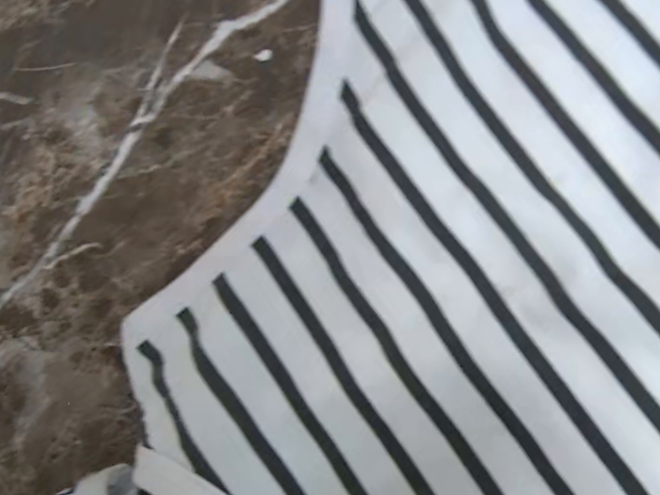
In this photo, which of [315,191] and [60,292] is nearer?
[315,191]

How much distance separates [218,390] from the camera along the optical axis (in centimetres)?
23.9

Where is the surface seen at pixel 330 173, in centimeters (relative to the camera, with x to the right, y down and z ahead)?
(0.3, -2.4, 24.0)

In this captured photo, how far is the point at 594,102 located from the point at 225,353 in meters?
0.152

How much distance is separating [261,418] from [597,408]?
11.4cm

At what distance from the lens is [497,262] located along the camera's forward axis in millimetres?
202

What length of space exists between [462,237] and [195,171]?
4.39 inches

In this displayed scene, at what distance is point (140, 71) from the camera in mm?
294

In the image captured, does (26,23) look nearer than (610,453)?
No

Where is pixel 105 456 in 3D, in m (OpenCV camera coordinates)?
(-0.076, 0.072, 0.258)

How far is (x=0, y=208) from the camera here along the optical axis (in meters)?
0.312

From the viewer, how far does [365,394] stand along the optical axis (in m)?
0.214

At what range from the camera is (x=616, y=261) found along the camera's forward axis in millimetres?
183

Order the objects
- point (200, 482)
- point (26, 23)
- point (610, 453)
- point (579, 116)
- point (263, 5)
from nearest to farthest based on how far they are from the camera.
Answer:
point (610, 453), point (579, 116), point (200, 482), point (263, 5), point (26, 23)

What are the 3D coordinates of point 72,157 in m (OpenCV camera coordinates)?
(-0.096, -0.032, 0.300)

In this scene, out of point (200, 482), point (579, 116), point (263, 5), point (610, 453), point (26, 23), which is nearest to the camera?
point (610, 453)

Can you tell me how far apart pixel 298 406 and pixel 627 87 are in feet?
0.487

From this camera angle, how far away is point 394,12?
0.241 m

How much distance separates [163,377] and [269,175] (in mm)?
78

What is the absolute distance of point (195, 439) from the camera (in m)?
0.238

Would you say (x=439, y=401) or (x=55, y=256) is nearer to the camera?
(x=439, y=401)

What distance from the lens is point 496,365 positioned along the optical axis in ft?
0.637

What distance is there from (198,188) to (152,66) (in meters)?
0.056
